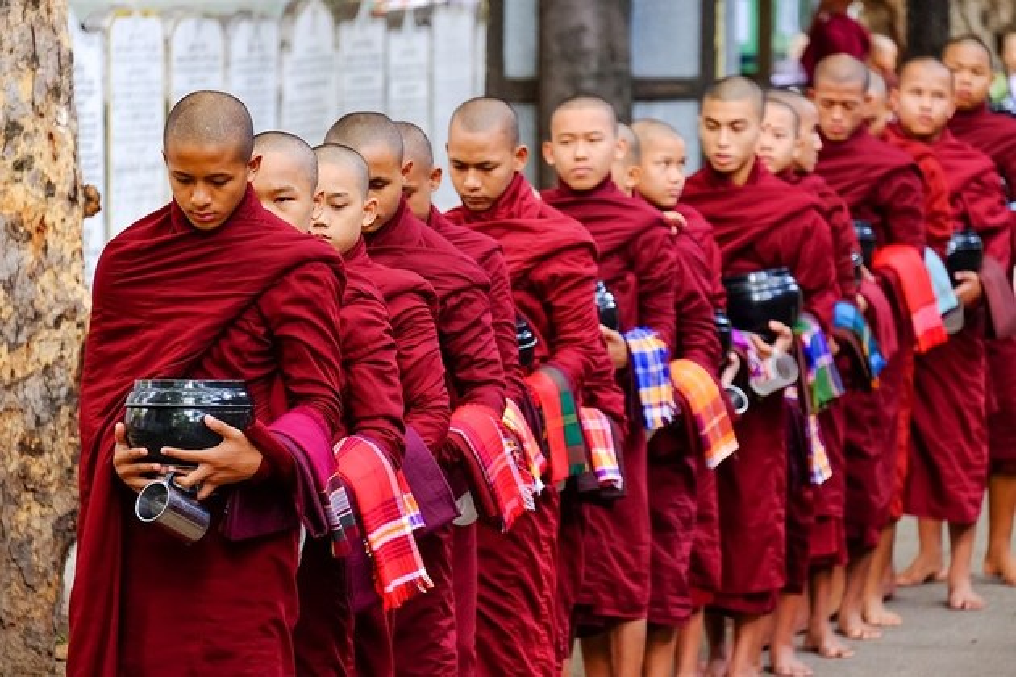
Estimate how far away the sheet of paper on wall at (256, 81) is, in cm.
1293.8
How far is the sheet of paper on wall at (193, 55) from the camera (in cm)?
1237.2
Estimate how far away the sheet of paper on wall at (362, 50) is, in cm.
1419.1
